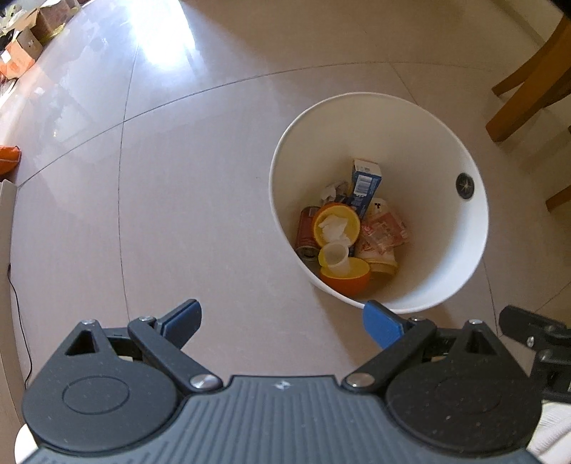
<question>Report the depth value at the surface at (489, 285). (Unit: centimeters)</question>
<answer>46.2 centimeters</answer>
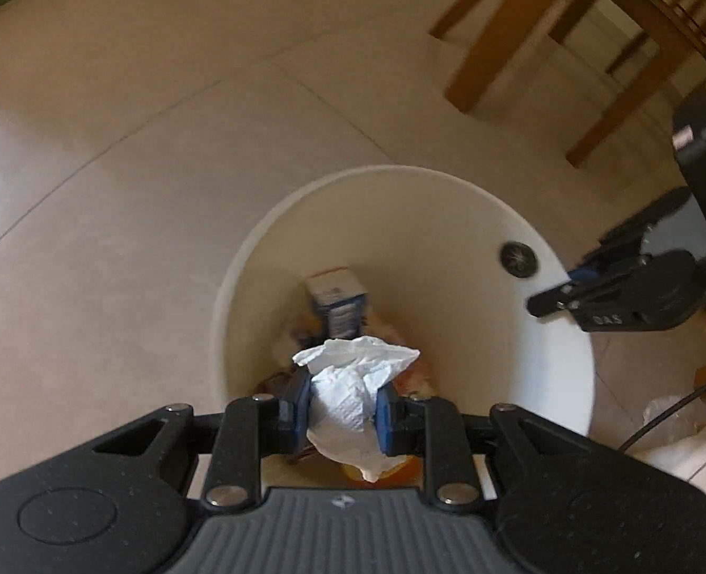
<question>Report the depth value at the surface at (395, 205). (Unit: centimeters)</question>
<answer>28.9 centimeters</answer>
